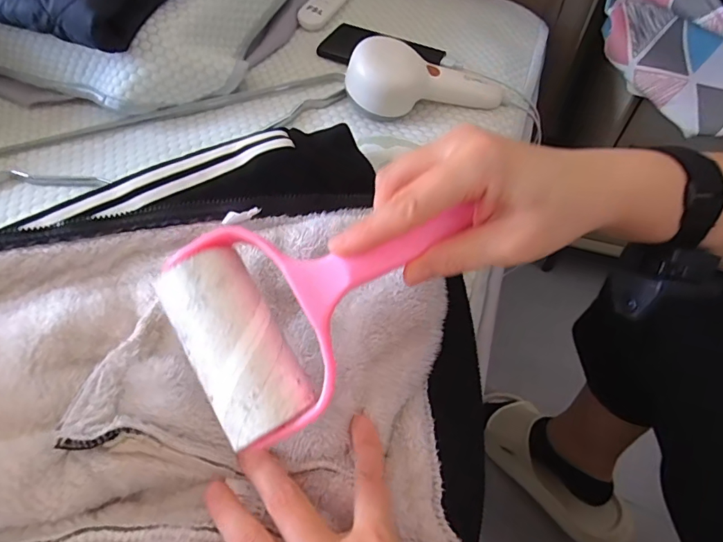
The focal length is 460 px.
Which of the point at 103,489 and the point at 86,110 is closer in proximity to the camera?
the point at 103,489

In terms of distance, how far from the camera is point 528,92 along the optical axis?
52.6 centimetres

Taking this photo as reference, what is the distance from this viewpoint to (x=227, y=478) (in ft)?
0.913

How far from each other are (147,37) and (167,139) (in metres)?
0.098

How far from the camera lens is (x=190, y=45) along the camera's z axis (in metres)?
0.456

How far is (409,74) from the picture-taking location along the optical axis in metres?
0.448

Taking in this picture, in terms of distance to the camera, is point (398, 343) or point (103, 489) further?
point (398, 343)

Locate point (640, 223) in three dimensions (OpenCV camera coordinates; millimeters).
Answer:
(157, -27, 250)

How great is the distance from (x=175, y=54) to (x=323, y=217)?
256mm

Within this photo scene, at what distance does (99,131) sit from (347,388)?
15.34 inches

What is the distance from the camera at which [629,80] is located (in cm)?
55.2

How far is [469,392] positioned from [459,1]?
54.8 centimetres

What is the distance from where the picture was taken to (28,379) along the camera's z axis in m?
0.268

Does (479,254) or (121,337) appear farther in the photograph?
(121,337)

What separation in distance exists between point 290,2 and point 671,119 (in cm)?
50.4

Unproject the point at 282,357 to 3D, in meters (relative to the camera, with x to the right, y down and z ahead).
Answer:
(-0.041, 0.045, 0.246)

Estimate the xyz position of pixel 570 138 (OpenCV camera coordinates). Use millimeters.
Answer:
(514, -326, 1086)

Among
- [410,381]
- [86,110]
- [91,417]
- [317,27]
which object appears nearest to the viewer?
[91,417]

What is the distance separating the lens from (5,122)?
0.491 meters

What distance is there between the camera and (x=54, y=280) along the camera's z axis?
1.071 ft

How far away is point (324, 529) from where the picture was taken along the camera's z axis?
23.9 centimetres

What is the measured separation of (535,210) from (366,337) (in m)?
0.141

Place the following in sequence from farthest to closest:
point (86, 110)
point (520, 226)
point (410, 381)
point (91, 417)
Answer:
1. point (86, 110)
2. point (410, 381)
3. point (91, 417)
4. point (520, 226)
